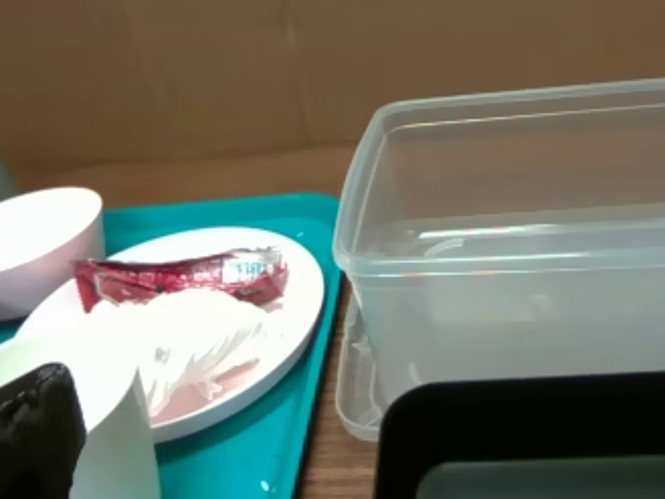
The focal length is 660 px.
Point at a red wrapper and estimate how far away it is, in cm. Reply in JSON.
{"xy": [245, 273], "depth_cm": 42.8}
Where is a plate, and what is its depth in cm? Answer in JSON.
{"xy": [191, 415], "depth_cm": 32.1}
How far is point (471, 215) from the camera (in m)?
0.458
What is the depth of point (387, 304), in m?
0.299
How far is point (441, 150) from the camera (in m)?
0.432
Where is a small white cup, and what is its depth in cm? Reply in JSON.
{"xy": [116, 497], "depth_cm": 25.4}
